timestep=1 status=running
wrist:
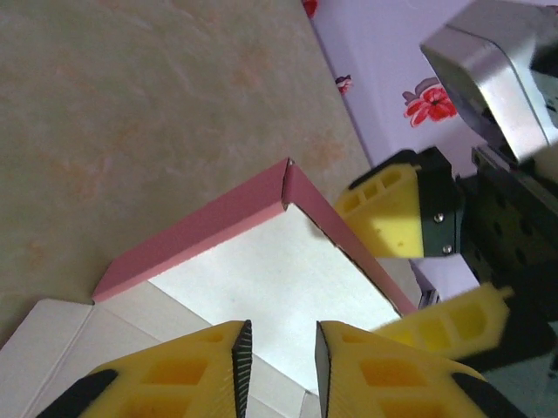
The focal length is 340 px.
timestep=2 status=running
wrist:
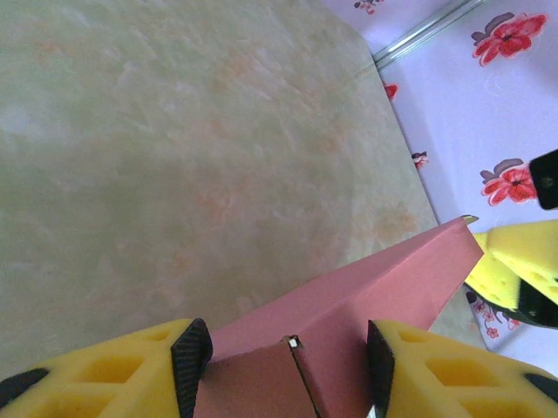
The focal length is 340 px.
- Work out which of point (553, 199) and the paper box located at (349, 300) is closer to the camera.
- That's the paper box located at (349, 300).
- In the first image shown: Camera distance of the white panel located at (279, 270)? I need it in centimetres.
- 15.9 centimetres, roughly.
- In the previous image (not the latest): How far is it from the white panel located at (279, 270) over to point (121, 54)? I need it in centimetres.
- About 20.8 centimetres, straight-line.
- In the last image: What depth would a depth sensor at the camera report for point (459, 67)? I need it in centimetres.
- 69.5 centimetres, roughly.
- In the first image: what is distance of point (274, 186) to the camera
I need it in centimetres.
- Around 13.1 centimetres.
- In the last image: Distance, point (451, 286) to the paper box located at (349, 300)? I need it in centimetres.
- Around 8.3 centimetres.
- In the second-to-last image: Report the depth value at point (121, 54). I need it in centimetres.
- 25.3 centimetres.
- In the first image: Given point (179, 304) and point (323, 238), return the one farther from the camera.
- Point (179, 304) sits farther back.
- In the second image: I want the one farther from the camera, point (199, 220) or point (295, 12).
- That would be point (295, 12).
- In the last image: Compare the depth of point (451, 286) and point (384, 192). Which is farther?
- Point (384, 192) sits farther back.
